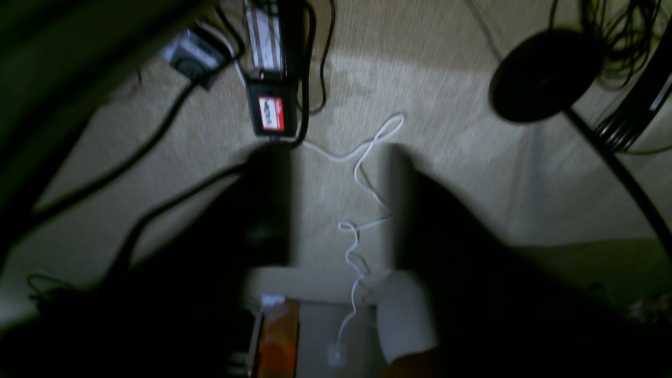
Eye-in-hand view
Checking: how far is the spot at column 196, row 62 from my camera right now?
Roughly 64.6 cm.
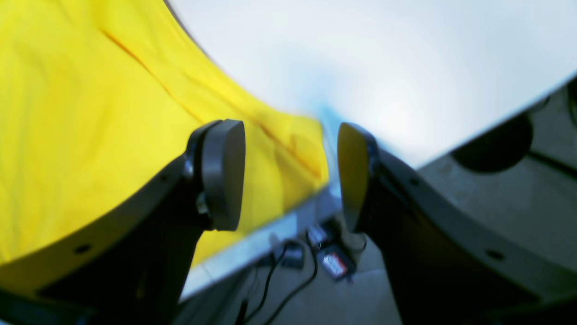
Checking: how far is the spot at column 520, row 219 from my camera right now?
Roughly 74.4 cm.
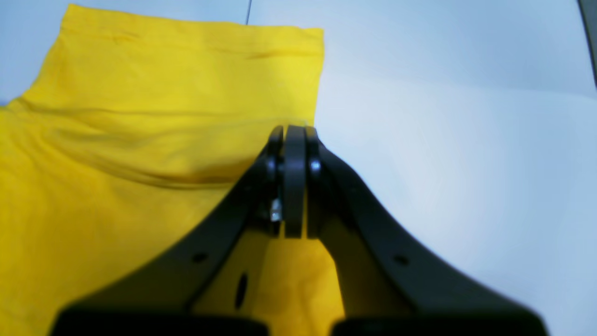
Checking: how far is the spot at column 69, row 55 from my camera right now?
Roughly 19.0 cm.
